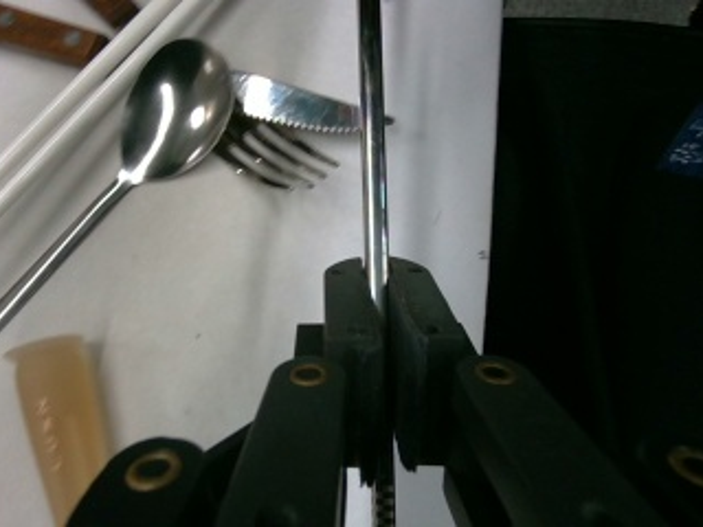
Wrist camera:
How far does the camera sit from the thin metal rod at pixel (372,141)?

4 inches

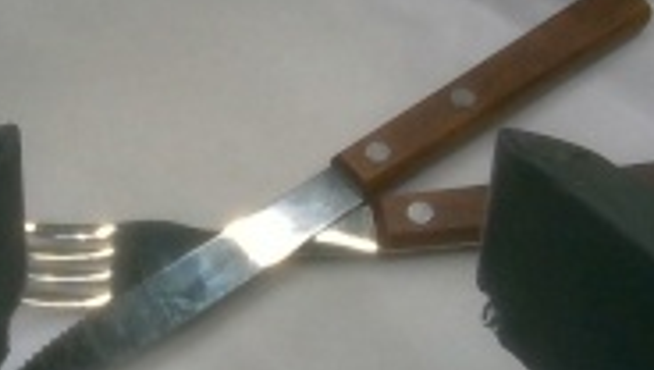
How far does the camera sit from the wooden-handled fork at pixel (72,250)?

8 inches

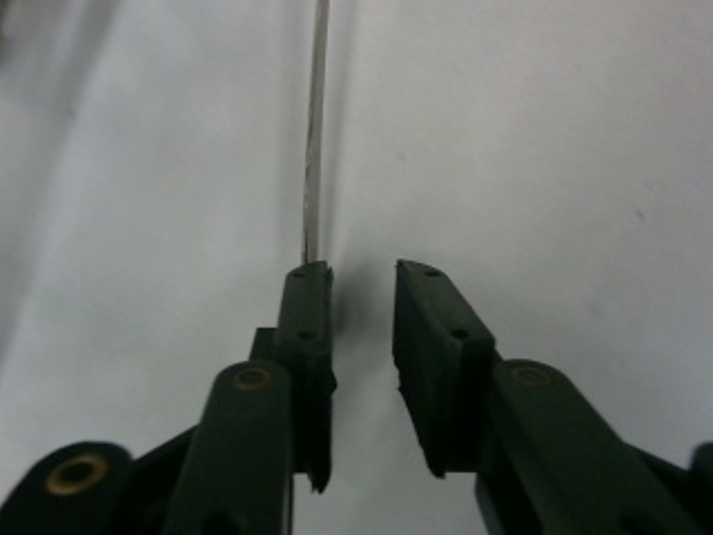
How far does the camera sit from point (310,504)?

5 inches

